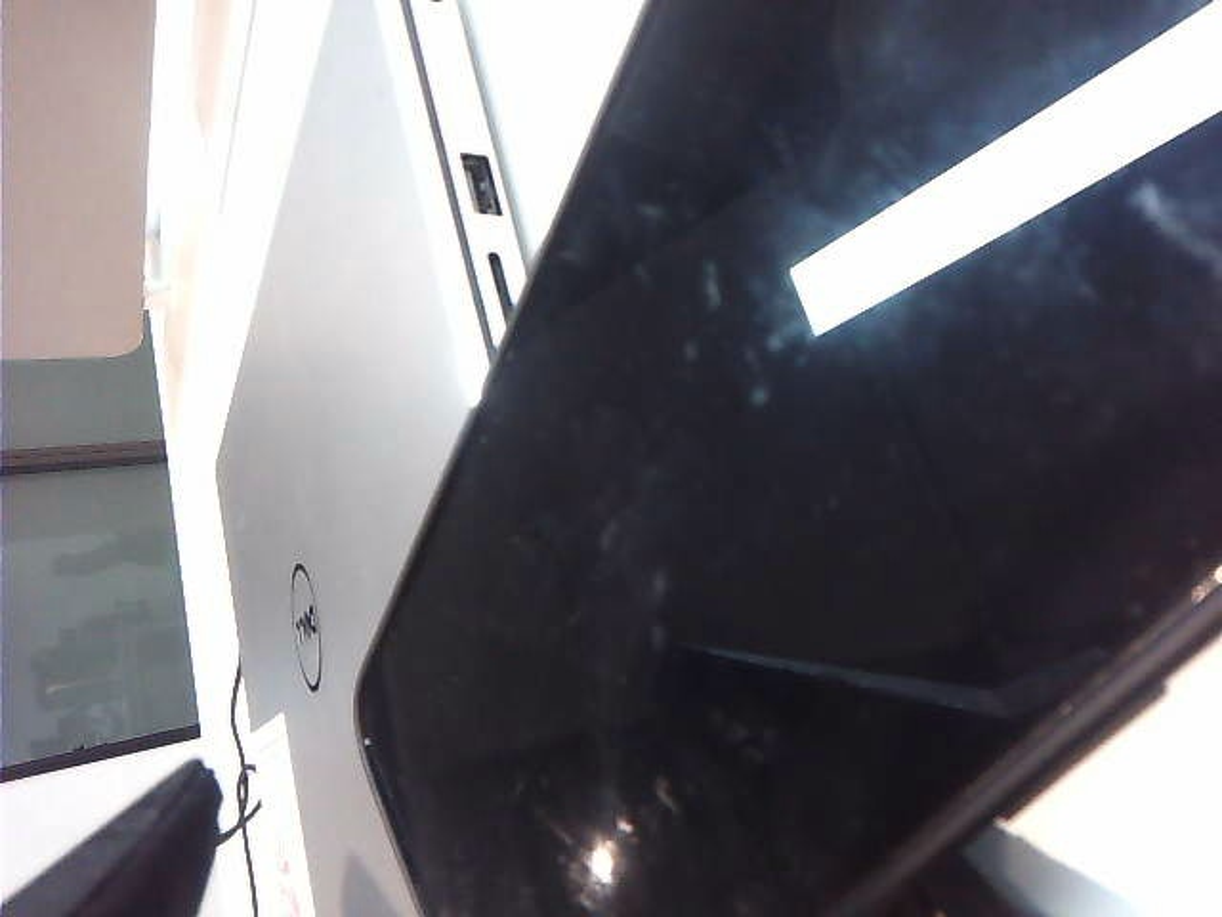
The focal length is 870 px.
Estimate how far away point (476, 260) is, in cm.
16.0
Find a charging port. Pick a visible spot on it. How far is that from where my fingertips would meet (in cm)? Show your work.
Where the fingertips would meet: pixel (540, 794), depth ≈ 9.6 cm
Charging port: pixel (478, 167), depth ≈ 16.9 cm
Forward = object depth − fingertip depth = 16.9 − 9.6 = 7.3 cm
Right of the fingertips ≈ -1.9 cm
Down from the fingertips ≈ -9.3 cm
Distance = √(forward² + right² + down²) = √(7.3² + (-1.9)² + (-9.3)²) = 12.0 cm
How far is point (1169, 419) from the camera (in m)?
0.06
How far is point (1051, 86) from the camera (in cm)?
6.7
